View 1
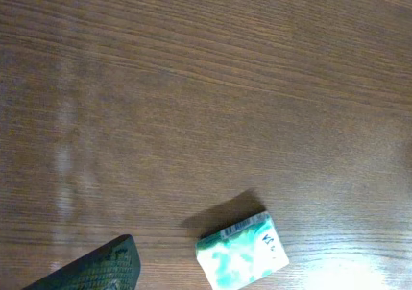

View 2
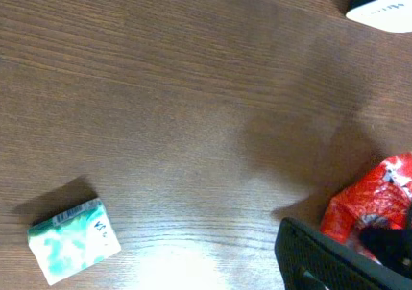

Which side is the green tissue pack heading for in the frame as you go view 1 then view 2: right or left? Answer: left
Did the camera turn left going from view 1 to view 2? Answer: no
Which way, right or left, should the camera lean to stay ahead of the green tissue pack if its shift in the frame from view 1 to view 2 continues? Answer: left
